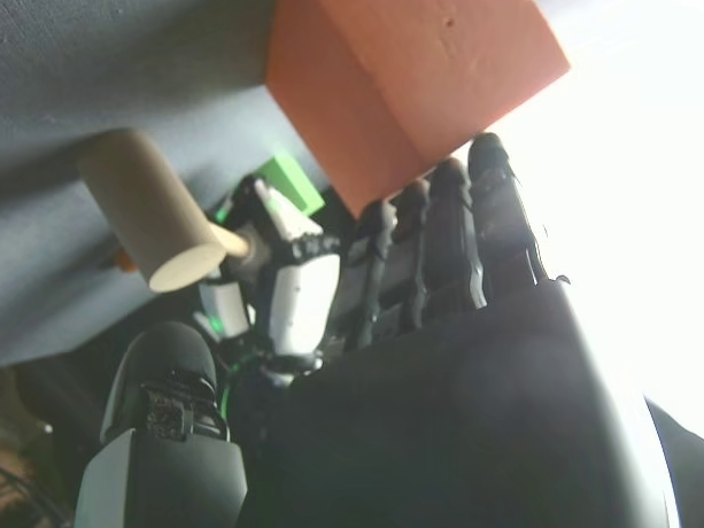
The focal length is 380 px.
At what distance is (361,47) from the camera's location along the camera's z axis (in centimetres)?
15.8

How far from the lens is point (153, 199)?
7.34 inches

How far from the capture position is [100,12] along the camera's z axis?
129 mm

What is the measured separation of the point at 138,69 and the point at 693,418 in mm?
1069

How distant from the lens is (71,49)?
0.446ft

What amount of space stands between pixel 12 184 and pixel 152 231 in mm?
67

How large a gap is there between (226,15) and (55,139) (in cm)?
9.2

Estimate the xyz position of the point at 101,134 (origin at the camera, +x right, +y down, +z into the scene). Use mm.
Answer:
(-121, -62, 191)

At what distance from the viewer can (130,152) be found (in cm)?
19.3

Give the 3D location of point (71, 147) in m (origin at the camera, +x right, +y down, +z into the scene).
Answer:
(-0.130, -0.054, 0.184)

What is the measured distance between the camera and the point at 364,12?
0.15 m

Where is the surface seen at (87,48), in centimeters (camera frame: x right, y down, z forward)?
(-9.3, -7.6, 14.0)

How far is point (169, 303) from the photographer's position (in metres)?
0.79

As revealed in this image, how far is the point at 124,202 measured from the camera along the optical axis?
7.30 inches

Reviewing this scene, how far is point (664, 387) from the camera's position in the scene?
28.88 inches
